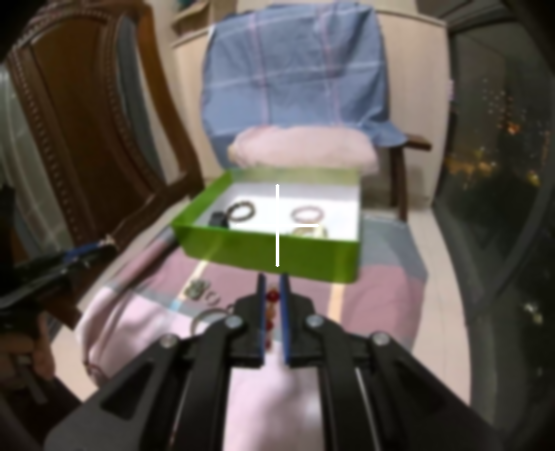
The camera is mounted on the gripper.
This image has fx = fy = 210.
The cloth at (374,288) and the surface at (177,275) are 28.7 cm apart.
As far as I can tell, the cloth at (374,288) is 23.7 cm from the camera.
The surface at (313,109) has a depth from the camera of 89.5 cm.
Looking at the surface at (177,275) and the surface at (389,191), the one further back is the surface at (389,191).
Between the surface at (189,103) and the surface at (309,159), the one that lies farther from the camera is the surface at (189,103).
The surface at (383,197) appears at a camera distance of 111.3 cm.
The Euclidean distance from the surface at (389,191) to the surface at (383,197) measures 5.2 cm.
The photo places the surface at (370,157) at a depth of 43.6 cm.
